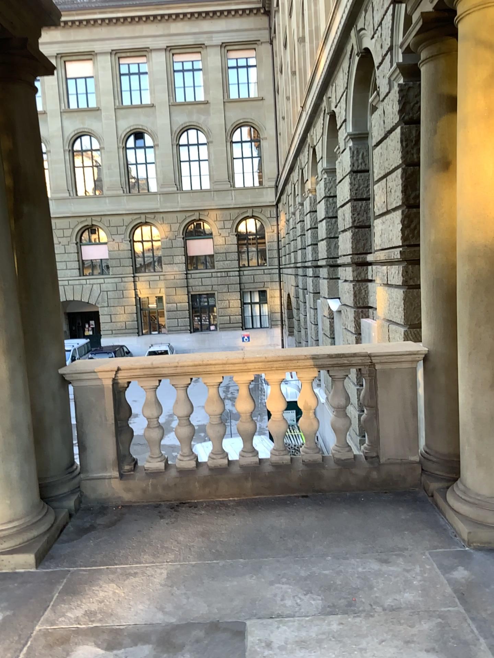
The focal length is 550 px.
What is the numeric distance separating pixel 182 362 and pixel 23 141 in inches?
71.9

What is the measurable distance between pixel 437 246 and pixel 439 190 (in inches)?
14.6

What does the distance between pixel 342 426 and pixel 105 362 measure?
1.73 meters

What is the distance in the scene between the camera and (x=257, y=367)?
12.3 feet

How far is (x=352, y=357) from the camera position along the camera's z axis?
3.81 metres

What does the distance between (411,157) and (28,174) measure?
264 cm

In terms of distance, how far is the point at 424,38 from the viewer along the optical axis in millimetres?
3537

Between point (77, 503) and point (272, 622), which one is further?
point (77, 503)

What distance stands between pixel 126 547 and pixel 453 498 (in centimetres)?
195

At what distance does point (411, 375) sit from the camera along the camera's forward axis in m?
3.74

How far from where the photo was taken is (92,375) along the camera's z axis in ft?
12.1

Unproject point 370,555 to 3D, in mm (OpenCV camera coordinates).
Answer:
(676, 1267, 2963)

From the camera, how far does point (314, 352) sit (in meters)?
3.83

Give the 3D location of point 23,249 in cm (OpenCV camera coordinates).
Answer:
(-145, -47, 357)

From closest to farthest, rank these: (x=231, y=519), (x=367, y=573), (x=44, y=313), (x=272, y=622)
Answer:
(x=272, y=622), (x=367, y=573), (x=231, y=519), (x=44, y=313)

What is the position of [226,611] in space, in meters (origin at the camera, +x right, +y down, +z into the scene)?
(-0.09, 1.36, 2.56)

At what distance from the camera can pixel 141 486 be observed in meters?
3.80

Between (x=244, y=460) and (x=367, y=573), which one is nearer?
(x=367, y=573)

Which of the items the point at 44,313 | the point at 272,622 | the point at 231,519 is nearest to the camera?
the point at 272,622

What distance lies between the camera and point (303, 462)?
3881 millimetres

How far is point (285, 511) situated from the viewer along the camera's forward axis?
357cm

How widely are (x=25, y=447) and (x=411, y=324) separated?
2633 millimetres
